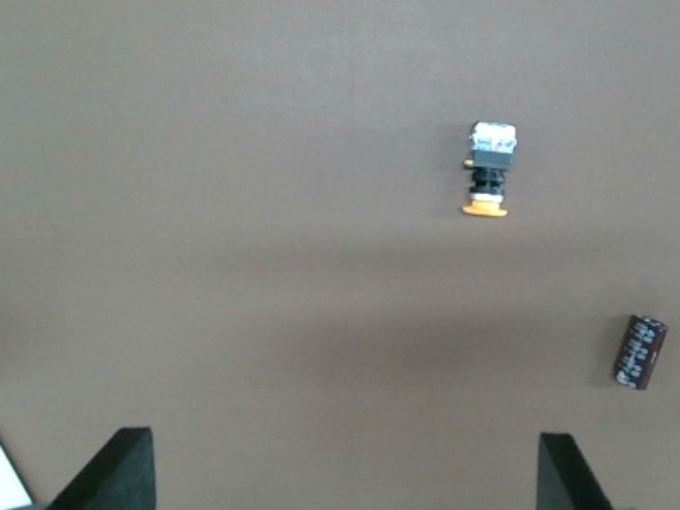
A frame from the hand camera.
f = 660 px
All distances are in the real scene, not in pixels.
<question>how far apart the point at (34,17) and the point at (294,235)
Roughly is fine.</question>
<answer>Approximately 30 centimetres.</answer>
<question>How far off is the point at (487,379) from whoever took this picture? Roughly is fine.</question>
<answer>Approximately 61 centimetres.</answer>
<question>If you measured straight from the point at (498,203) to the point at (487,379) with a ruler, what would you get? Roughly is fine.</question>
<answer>Approximately 17 centimetres.</answer>
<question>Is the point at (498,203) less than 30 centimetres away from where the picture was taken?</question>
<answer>No.</answer>
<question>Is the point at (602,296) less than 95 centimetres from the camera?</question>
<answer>Yes.</answer>
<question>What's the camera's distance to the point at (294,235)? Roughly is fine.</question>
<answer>Approximately 60 centimetres.</answer>
